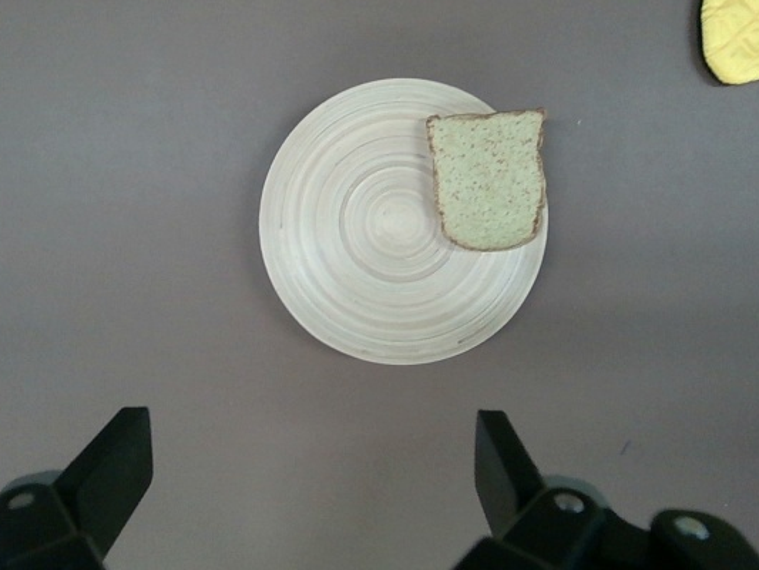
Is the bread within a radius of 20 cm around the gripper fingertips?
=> No
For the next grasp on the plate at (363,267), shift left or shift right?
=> Pretty sure it's right.
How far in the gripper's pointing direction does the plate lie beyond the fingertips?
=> That'd be 44.7 cm.
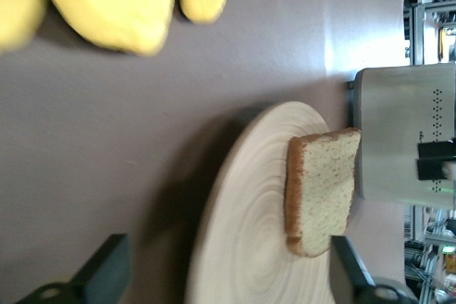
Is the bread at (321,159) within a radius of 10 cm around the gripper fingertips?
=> No
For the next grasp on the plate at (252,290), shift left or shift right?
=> Pretty sure it's right.
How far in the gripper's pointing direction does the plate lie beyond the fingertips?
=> That'd be 11.8 cm.
